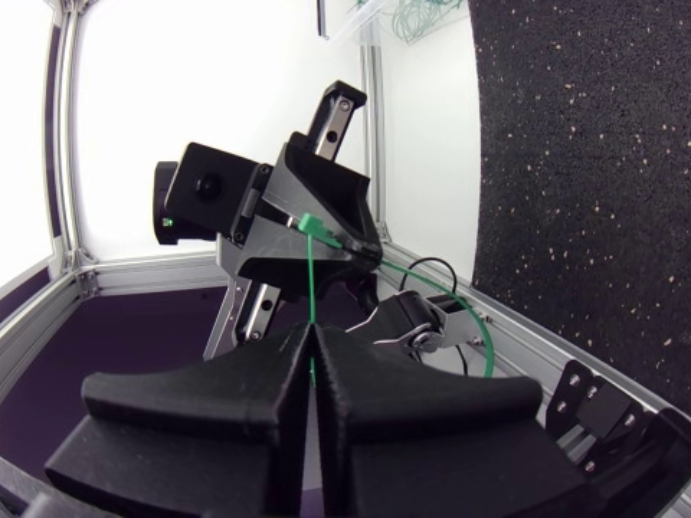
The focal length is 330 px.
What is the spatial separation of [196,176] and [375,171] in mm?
640

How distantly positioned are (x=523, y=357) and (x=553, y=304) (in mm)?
81

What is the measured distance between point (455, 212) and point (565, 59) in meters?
0.321

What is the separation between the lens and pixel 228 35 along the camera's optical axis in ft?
1.934

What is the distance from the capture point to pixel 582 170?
281 millimetres

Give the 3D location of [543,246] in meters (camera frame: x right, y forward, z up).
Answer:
(0.248, 0.355, 0.012)

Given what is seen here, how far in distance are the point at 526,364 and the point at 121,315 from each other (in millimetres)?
3076

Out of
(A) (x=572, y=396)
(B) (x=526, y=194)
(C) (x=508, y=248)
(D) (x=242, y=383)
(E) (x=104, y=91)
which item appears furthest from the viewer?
(E) (x=104, y=91)

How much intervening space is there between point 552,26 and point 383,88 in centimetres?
49.4

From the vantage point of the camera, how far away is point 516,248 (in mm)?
401

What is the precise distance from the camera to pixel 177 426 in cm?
3.6

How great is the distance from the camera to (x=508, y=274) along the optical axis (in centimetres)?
41.9

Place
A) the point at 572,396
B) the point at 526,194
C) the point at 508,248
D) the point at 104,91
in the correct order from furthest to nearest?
the point at 104,91, the point at 508,248, the point at 526,194, the point at 572,396

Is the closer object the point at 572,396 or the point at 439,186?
the point at 572,396

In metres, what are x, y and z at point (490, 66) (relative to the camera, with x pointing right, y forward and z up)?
(0.213, 0.374, 0.267)

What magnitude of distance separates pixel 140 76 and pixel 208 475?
2.645 ft

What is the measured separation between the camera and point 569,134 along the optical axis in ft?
0.941

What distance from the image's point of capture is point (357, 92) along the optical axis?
0.543 ft

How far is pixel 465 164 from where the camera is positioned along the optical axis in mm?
493

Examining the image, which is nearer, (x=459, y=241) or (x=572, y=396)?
(x=572, y=396)

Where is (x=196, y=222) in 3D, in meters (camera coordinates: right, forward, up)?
(-0.085, 0.173, 0.021)

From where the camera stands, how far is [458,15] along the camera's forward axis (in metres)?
0.397
